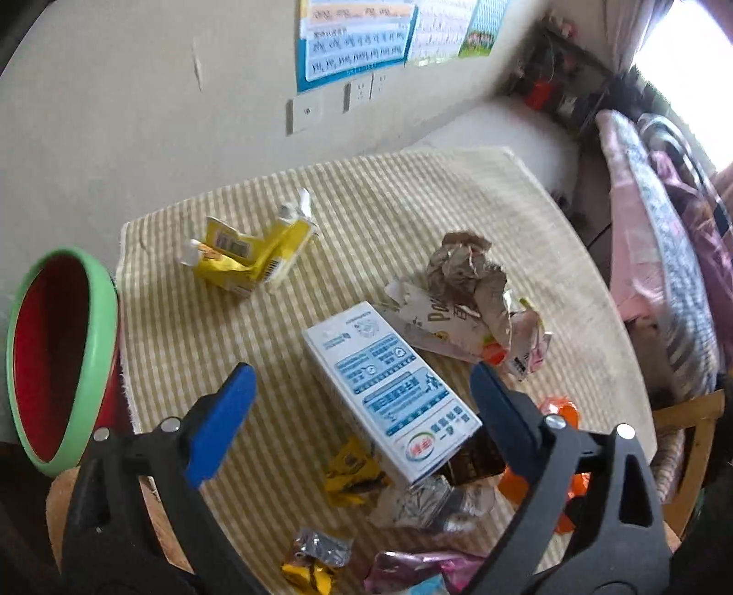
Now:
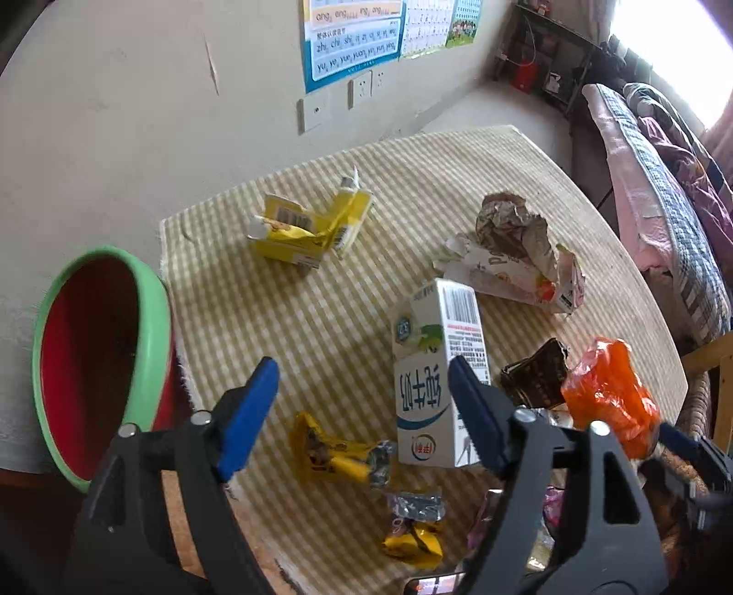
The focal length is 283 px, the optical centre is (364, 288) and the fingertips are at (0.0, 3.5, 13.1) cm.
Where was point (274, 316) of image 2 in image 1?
[204, 341]
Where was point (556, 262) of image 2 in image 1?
[509, 325]
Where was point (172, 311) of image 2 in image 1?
[120, 319]
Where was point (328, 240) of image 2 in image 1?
[259, 272]
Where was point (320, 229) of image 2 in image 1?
[250, 262]
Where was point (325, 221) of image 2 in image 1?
[258, 252]
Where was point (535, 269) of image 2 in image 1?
[484, 328]
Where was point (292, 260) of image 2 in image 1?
[225, 286]
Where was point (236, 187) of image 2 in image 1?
[194, 198]
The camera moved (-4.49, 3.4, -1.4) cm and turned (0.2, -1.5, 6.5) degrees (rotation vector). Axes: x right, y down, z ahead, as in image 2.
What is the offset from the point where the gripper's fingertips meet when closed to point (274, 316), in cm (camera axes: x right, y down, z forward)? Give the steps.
In image 1: (204, 341)
Lens distortion: too large to triangulate
Estimated depth: about 21.0 cm
Right of the camera: about -7.0 cm
Down from the camera: about 2.2 cm
From the fingertips = (right, down, depth) - fingertips = (-7.0, 2.2, 21.0) - (0.0, 3.5, 13.1) = (-7.0, -1.3, 7.9) cm
Between the fingers? no
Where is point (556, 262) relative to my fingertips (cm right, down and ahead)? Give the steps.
In image 1: (509, 325)
Lens distortion: too large to triangulate
Estimated depth: about 18.1 cm
Right of the camera: about 14.8 cm
Down from the camera: about -2.0 cm
From the fingertips = (right, down, depth) - fingertips = (14.8, -2.0, 18.1) - (0.0, 3.5, 13.1) = (14.8, -5.5, 5.0) cm
Between the fingers? no
